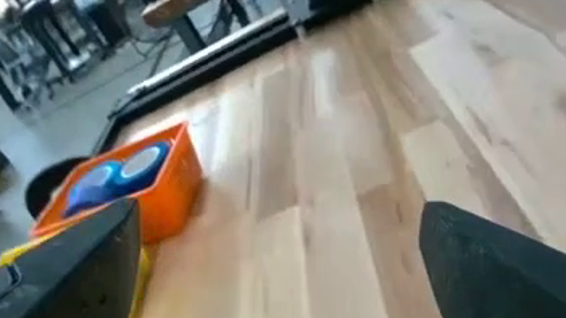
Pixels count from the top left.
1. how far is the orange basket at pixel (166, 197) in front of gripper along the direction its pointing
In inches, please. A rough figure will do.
Close to 12 in.
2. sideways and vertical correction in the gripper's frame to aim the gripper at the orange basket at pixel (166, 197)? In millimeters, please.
The gripper should go 70 mm to the left and 135 mm down.
